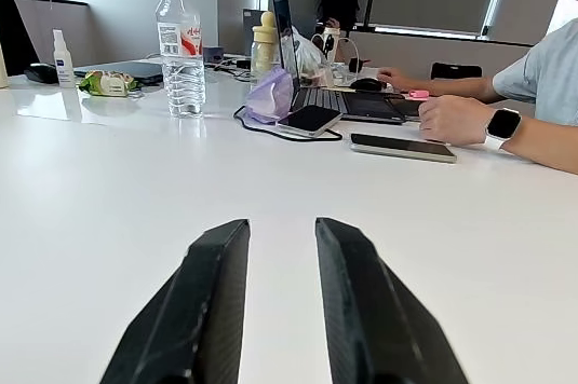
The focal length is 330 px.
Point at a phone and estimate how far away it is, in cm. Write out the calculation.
Pixel: (402, 148)
Edges: (351, 142), (453, 154)
Size in pixels = √((453 − 351)² + (154 − 142)²) = 103 px
Physical size ≈ 16.5 cm
Depth = focal length × physical size / size in pixels = 330 × 16.5 / 103 = 52.9 cm
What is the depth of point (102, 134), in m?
0.494
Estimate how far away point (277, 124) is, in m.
0.589
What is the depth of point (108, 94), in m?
0.702
